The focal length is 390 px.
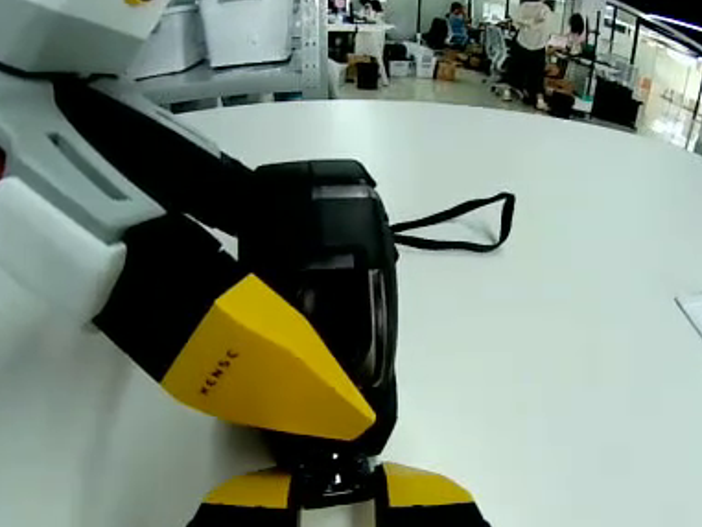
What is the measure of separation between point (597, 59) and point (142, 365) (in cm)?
553.9

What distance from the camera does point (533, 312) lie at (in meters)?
0.188

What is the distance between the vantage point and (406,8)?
484.2 cm

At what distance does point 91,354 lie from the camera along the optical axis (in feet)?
0.516

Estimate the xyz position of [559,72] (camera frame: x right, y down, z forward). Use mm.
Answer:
(2401, -2222, 3643)

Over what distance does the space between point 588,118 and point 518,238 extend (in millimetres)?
4451

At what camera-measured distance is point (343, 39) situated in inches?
152.21

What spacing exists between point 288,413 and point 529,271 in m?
0.184

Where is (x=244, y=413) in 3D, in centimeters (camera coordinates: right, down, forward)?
(-2.3, 3.3, 7.8)

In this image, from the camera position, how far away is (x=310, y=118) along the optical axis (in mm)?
458

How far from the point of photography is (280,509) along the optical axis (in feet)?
0.253

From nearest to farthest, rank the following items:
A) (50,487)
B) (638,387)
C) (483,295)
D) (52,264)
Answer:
1. (52,264)
2. (50,487)
3. (638,387)
4. (483,295)

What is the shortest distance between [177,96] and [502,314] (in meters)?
1.069

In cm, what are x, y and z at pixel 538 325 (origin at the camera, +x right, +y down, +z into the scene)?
(9.6, 3.1, 18.1)

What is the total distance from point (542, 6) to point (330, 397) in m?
4.637

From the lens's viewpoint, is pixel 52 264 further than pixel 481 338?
No

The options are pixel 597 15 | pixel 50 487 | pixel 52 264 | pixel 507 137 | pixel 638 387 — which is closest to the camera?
pixel 52 264

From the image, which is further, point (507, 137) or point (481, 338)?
point (507, 137)

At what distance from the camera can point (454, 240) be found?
0.241 meters

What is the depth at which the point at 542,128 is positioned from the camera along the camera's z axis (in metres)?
0.495

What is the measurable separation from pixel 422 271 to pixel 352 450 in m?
0.122

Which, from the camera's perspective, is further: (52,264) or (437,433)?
(437,433)

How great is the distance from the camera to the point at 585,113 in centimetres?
361.7
